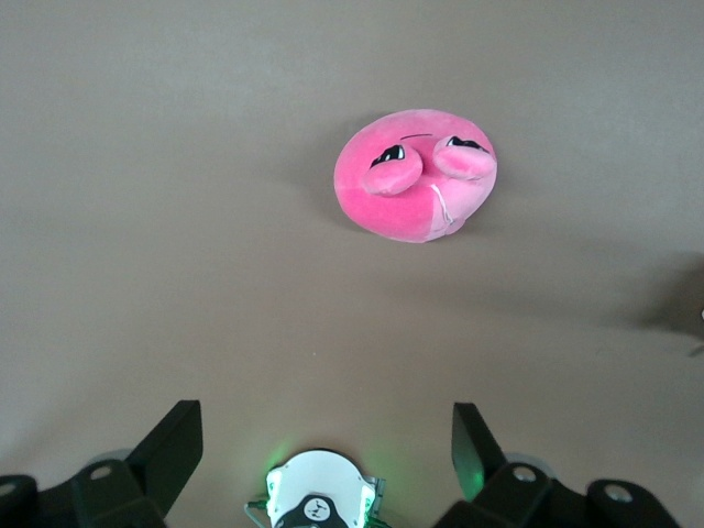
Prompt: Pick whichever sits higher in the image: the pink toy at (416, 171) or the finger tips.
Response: the pink toy at (416, 171)

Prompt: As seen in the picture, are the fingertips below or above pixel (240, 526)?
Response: above

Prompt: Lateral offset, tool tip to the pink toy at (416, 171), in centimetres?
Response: right 6.7 centimetres

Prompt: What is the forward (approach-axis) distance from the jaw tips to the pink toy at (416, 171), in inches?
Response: 9.8 inches

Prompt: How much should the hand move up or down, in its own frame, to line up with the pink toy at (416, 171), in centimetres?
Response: up 13.3 centimetres

